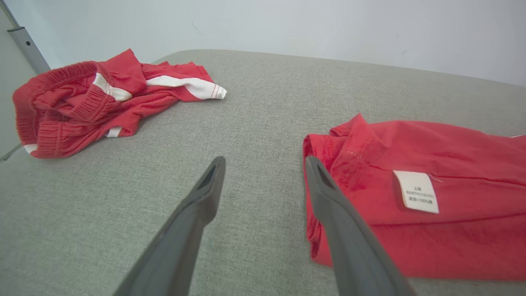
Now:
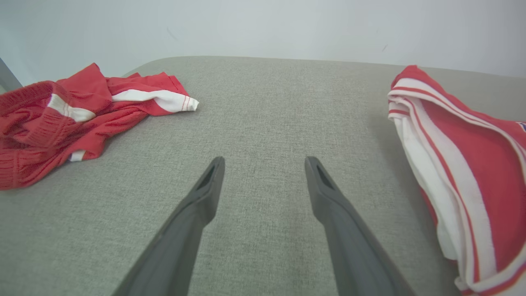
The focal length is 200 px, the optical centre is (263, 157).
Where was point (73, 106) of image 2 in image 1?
[113, 86]
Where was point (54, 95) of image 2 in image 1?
[98, 74]
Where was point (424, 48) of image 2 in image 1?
[445, 54]
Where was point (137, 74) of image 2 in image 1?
[166, 62]
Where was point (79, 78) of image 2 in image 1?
[116, 62]
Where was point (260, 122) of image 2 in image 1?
[283, 113]
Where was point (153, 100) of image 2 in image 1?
[184, 87]
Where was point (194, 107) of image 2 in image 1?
[222, 96]
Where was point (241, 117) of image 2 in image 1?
[266, 107]
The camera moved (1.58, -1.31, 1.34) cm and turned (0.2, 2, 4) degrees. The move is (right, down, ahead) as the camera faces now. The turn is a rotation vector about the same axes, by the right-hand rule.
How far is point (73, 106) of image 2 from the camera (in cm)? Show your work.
In image 1: (113, 86)
Lens distortion: too large to triangulate
Depth ≈ 19.1 cm
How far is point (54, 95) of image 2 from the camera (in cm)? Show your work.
In image 1: (98, 74)
Lens distortion: too large to triangulate
Depth ≈ 17.4 cm
